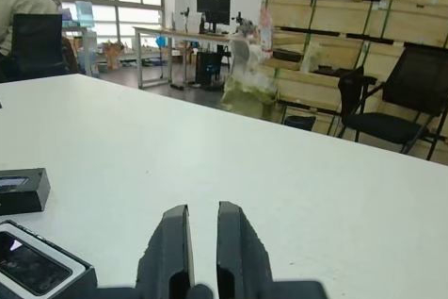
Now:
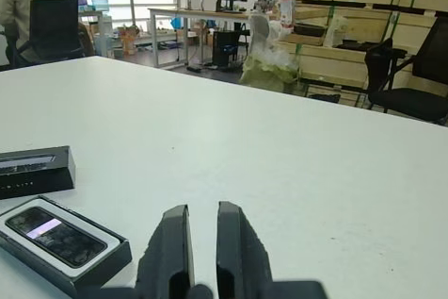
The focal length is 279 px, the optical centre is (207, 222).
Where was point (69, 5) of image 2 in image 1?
[52, 20]
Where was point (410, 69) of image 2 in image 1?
[380, 95]
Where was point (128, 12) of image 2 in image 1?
[113, 29]
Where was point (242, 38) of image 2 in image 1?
[224, 59]
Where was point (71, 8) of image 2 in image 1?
[54, 23]
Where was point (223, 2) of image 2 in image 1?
[206, 24]
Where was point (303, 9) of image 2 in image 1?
[281, 36]
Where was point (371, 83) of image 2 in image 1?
[344, 107]
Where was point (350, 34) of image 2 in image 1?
[325, 60]
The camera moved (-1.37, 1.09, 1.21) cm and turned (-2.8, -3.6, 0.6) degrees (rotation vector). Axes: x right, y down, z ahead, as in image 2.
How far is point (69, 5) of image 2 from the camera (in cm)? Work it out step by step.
Match in image 1: (52, 20)
Lens distortion: small
Corrected for the turn = (52, 20) rotated by (2.8, 3.6, -0.6) degrees = (67, 7)
Parallax in x = 67 - 69 = -2 px, too small to triangulate
Depth ~ 189.0 cm
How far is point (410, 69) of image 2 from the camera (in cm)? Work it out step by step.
Match in image 1: (380, 95)
Lens distortion: small
Corrected for the turn = (380, 95) rotated by (2.8, 3.6, -0.6) degrees = (409, 70)
Parallax in x = 409 - 410 = -1 px, too small to triangulate
Depth ~ 201.7 cm
